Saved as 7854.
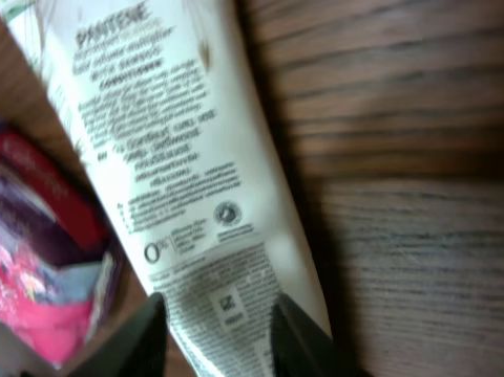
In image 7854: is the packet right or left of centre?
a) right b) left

b

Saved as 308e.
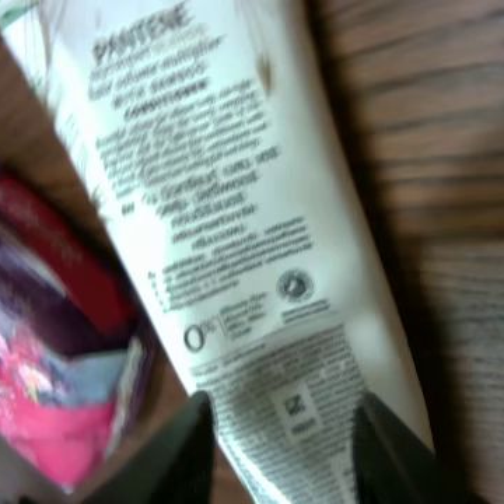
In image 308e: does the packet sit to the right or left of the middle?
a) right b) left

b

